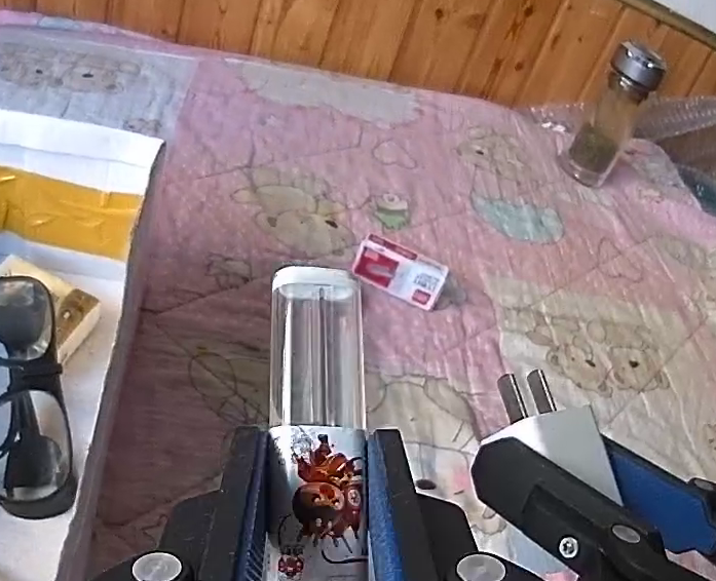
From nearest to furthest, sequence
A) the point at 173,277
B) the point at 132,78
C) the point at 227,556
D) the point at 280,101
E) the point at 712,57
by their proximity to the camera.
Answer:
the point at 227,556 < the point at 173,277 < the point at 132,78 < the point at 280,101 < the point at 712,57

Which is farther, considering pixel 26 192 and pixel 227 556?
pixel 26 192

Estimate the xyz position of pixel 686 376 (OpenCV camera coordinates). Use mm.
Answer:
(317, 82, 548)

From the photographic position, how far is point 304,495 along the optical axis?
112 millimetres

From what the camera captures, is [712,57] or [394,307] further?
[712,57]

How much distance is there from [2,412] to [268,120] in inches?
16.22

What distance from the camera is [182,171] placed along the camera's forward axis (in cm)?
52.8

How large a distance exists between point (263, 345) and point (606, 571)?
0.331m

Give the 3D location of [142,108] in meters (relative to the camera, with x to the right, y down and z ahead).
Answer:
(-0.210, -0.180, 0.580)

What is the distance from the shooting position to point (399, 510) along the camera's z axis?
94 millimetres

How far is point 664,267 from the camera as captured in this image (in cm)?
67.9

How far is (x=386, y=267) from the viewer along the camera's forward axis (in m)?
0.485

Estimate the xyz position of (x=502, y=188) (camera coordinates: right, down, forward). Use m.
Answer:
(0.159, -0.111, 0.676)

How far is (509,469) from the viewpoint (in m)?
0.151

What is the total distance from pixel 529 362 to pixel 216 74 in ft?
1.498

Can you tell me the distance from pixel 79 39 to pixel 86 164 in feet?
1.286

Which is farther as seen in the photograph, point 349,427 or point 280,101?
point 280,101

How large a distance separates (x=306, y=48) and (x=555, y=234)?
1.224 feet

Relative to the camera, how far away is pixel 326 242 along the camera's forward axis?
0.519m

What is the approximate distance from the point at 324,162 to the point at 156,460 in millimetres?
354

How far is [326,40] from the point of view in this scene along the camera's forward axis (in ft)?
2.417

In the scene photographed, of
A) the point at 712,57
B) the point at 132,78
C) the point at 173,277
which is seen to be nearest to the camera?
the point at 173,277

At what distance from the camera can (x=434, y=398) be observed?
0.431m
